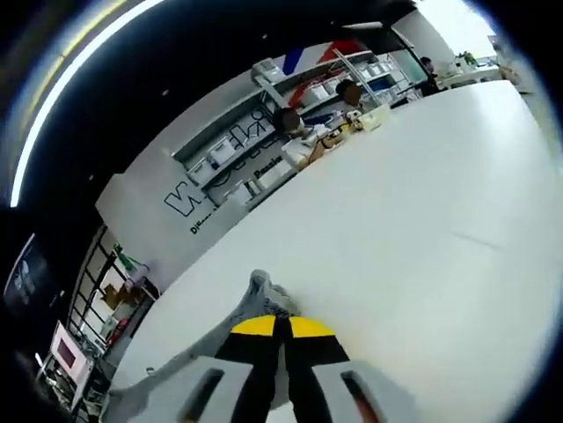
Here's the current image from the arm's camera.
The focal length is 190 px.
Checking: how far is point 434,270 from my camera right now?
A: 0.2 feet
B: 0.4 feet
B
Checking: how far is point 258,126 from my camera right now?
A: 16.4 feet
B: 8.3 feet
B
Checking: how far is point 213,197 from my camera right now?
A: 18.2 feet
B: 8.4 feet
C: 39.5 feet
B
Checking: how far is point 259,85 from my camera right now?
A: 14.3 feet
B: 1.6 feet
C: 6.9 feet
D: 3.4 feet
C
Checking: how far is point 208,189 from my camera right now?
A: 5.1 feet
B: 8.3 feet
B
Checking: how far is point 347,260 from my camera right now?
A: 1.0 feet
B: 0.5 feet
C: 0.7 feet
C
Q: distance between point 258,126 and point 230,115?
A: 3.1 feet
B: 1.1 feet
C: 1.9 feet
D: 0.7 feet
C
